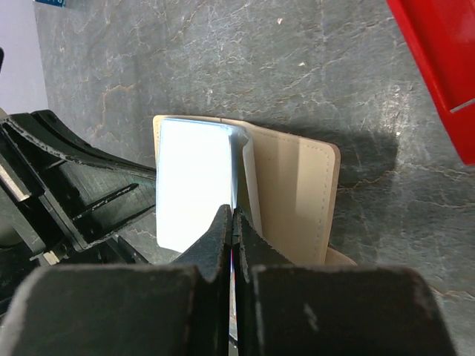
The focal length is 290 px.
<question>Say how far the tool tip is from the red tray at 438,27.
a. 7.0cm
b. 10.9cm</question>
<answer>b</answer>
